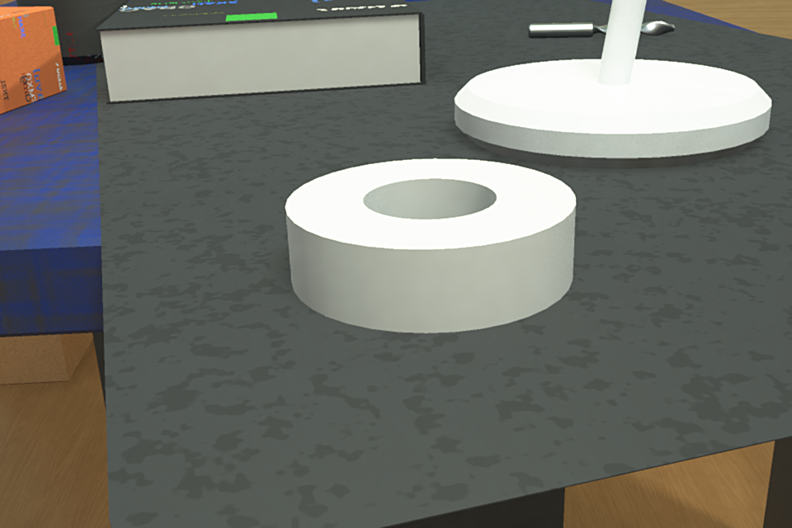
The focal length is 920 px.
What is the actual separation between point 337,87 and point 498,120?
0.481 feet

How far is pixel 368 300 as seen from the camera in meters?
0.20

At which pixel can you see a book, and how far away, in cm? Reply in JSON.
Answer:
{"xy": [259, 48], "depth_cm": 43.1}

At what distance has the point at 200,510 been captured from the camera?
14.1 centimetres

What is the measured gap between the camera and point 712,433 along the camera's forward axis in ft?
0.51

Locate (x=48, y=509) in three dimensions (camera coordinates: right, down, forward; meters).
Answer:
(-0.569, 0.402, 1.512)

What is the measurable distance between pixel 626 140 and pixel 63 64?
367 millimetres

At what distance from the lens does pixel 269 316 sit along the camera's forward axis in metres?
0.21

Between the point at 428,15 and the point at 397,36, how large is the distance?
0.27 metres

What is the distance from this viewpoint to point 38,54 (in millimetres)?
440

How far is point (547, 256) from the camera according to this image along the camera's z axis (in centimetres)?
20.0

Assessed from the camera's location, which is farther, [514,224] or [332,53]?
[332,53]

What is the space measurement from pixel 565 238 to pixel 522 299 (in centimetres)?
1.8

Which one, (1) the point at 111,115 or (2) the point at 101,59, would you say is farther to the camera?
(2) the point at 101,59

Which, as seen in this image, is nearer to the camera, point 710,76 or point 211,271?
point 211,271

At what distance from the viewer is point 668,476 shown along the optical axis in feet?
5.04

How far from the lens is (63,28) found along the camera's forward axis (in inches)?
20.56

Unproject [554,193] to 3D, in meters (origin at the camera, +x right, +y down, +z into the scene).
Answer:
(0.038, -0.017, 0.220)
